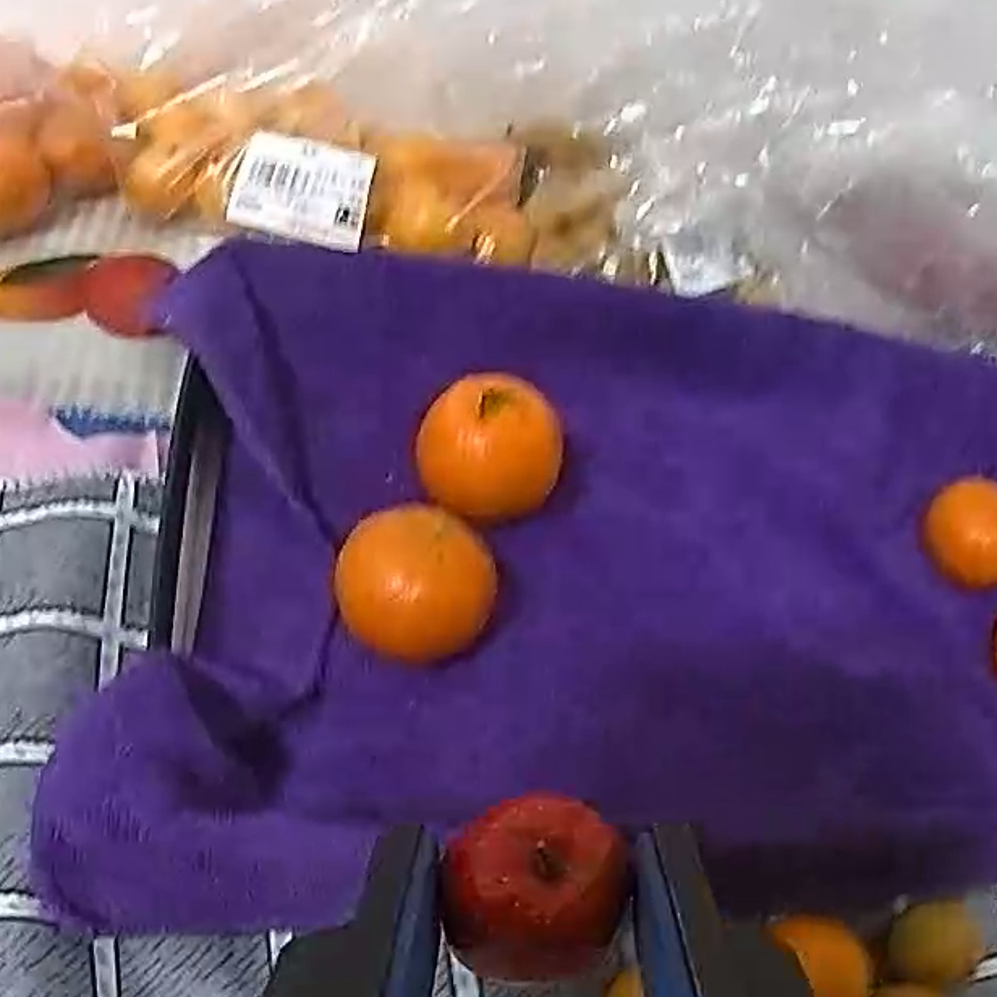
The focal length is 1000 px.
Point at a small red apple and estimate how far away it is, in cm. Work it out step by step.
Location: (536, 874)
Edge pixels: (534, 793), (534, 980)
Size in the image = 980 - 793 = 187 px
True size: about 2.3 cm
Depth = focal length * true size / size in the image = 1000 * 2.3 / 187 = 12.3 cm
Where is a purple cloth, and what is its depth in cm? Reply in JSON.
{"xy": [725, 640], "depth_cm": 29.6}
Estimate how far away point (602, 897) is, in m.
0.11
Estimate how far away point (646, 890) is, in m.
0.11
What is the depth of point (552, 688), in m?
0.27
